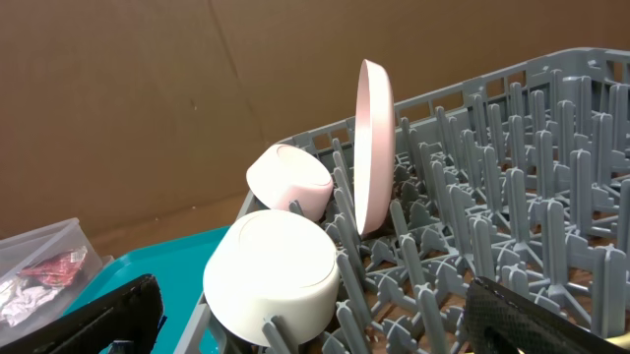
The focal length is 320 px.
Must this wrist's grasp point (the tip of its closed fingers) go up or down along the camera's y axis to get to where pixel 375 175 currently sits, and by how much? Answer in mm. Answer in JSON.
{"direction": "up", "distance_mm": 35}

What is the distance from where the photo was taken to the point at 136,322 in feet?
0.269

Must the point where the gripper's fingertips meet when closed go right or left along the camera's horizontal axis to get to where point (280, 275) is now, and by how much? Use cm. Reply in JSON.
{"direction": "left", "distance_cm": 2.3}

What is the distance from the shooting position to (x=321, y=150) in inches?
21.78

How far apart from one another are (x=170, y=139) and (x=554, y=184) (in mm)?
621

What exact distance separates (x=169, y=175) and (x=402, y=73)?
50.3 centimetres

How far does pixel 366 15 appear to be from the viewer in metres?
0.514

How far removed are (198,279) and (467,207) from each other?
36.5cm

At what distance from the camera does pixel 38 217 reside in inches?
29.52

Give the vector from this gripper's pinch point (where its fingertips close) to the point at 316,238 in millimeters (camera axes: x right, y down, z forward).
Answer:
(4, 20, 182)

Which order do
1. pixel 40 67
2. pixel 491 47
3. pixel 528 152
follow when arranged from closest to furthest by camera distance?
pixel 528 152, pixel 491 47, pixel 40 67

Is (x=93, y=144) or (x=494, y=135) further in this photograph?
(x=93, y=144)

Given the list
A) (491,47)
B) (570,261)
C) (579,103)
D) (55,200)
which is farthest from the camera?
(55,200)

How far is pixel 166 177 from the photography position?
673 mm

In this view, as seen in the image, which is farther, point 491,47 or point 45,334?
point 491,47

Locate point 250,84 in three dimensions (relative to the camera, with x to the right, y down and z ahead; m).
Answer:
(-0.111, -0.164, 0.573)

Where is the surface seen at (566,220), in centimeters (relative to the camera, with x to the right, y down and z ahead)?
(24.9, 4.5, 30.9)

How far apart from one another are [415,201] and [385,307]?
160mm

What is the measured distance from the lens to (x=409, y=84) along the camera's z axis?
55.7 cm

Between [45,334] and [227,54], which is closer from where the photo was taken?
[45,334]

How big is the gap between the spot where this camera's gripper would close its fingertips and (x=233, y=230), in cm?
18.0

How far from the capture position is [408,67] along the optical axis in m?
0.545

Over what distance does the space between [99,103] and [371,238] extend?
574mm

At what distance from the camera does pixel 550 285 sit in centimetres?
25.4

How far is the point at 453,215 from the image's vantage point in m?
0.294

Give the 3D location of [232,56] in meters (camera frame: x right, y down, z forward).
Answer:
(-0.138, -0.207, 0.554)

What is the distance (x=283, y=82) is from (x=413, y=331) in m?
0.446
